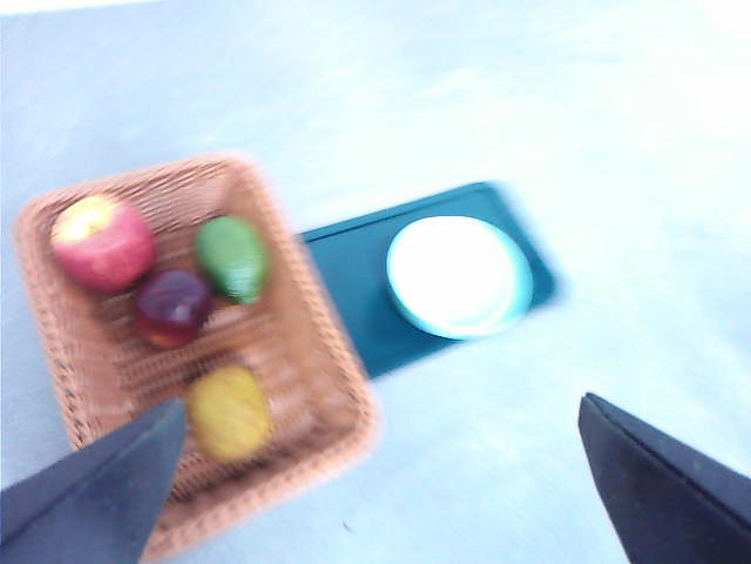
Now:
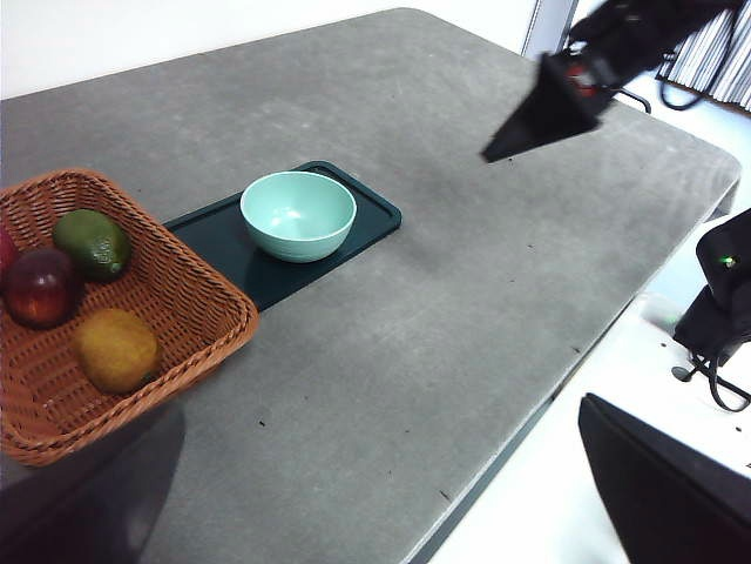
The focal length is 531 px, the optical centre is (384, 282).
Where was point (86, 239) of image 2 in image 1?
[224, 261]
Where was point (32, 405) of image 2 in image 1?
hidden
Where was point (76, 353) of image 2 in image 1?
[188, 410]
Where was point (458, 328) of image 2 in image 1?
[577, 465]
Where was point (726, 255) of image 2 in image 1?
out of view
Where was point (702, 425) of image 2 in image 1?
out of view
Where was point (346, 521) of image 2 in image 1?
out of view
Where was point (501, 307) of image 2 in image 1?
hidden
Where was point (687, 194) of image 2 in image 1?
out of view
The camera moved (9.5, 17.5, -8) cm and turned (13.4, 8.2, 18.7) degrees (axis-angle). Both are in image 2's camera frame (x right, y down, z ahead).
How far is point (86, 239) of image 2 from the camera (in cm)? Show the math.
In image 1: (224, 261)
Lens distortion: small
Without the rotation = (224, 261) rotated by (-13.4, -8.2, -18.7) degrees = (154, 458)
Disparity in y = 458 - 239 = 219 px
Pixels from centre = 458 - 282 = 176 px
Depth = (focal length * move down - pixels from centre * move ahead) / disparity = (531 * 17.5 - 176 * (-8)) / 219 = (9292.5 - (-1408)) / 219 = 10700.5 / 219 = 48.9 cm
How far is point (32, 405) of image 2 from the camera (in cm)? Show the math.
In image 1: hidden, so can't triangulate
Estimated depth: about 41.1 cm
